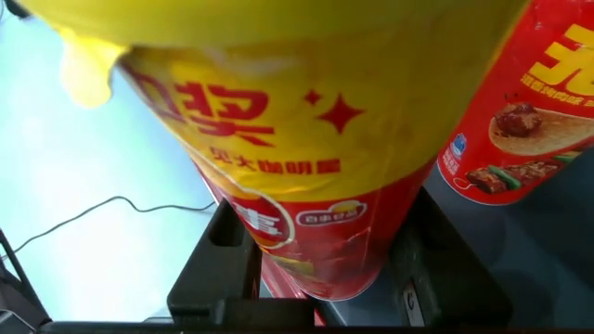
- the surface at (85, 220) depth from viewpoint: 1.26 m
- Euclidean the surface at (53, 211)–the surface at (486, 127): 1.59 m
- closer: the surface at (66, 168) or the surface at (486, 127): the surface at (486, 127)
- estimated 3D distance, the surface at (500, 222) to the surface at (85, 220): 1.47 m
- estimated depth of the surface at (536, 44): 0.12 m
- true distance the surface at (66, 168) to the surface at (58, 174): 0.04 m
